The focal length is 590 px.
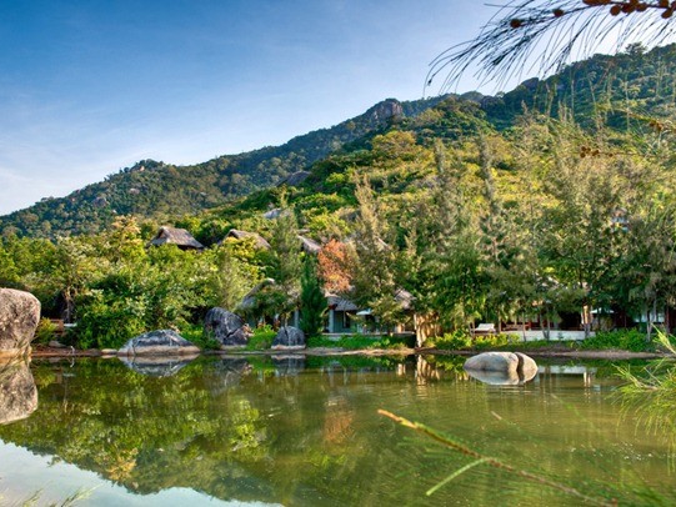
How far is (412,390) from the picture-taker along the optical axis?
38.6ft

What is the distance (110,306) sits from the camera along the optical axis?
80.4 feet

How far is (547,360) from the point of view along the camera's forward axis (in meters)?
18.2

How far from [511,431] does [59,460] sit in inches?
221

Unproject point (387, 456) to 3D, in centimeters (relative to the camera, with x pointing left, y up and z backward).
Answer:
(-57, -234, -680)

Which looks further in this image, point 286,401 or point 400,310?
point 400,310

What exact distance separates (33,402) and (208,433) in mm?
5073

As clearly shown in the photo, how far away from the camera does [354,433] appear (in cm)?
813

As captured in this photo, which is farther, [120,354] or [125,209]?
[125,209]

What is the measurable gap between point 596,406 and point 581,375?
492 centimetres

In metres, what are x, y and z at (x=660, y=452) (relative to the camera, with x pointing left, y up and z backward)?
(-3.54, -2.19, -6.55)

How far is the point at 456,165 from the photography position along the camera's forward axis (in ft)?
89.4

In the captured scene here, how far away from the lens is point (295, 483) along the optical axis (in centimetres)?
600

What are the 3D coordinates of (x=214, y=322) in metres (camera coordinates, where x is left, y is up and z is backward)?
(5.29, -2.96, -25.14)

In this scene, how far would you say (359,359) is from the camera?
20.5 meters

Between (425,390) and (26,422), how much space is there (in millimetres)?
7131

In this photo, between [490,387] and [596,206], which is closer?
[490,387]

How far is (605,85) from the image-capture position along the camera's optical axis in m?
2.04

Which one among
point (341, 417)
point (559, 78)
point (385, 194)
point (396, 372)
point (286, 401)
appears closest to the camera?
point (559, 78)

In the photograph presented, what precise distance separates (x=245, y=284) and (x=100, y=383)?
14.6 metres

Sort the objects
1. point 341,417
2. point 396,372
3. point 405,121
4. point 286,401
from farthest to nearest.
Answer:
1. point 405,121
2. point 396,372
3. point 286,401
4. point 341,417

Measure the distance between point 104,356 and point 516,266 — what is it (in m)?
16.0

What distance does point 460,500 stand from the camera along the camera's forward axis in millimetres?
5176
